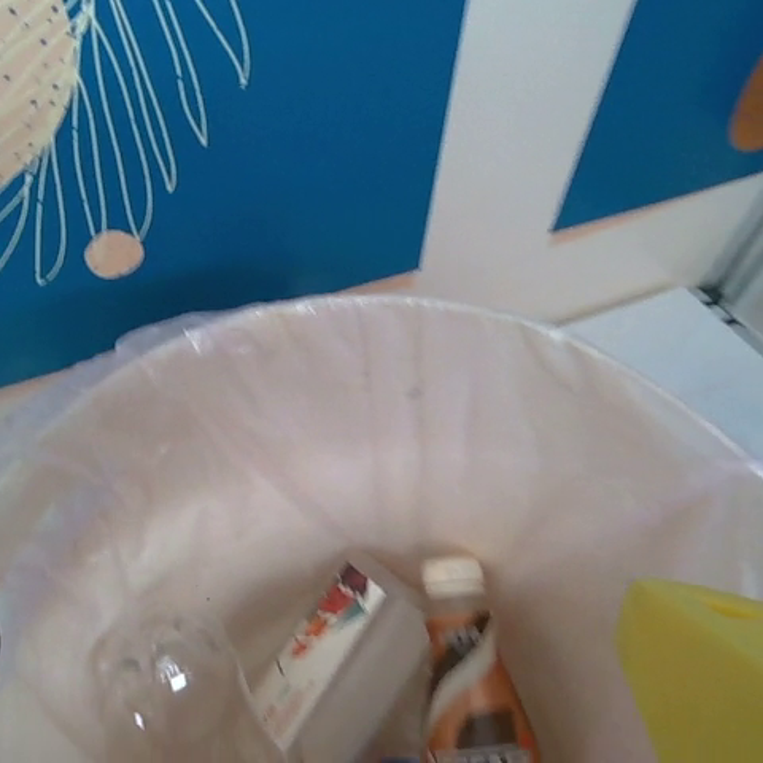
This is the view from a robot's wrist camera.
Sideways bump of the labelled bottle at (x=477, y=724) with the gripper: trailing edge is left or right, camera view? Answer in JSON.
Answer: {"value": "left"}
If the image is read out row by row starting from the top, is the labelled bottle at (x=477, y=724) reached after the white cap at (x=449, y=576)? Answer in JSON.
Answer: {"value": "yes"}
